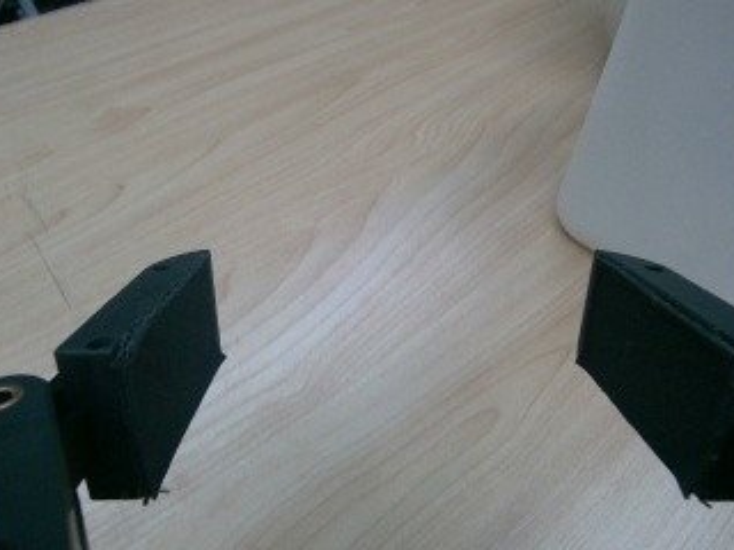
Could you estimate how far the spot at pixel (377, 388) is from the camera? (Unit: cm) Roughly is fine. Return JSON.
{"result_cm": 21}
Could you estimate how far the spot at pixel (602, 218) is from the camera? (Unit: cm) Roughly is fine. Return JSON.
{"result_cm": 24}
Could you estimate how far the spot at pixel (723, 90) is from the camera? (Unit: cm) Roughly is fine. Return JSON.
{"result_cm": 17}
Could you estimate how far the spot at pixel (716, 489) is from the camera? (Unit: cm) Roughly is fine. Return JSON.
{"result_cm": 7}
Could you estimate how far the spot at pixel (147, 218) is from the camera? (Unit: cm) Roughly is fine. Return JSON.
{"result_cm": 27}
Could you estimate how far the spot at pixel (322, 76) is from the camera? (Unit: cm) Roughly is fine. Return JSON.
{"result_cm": 36}
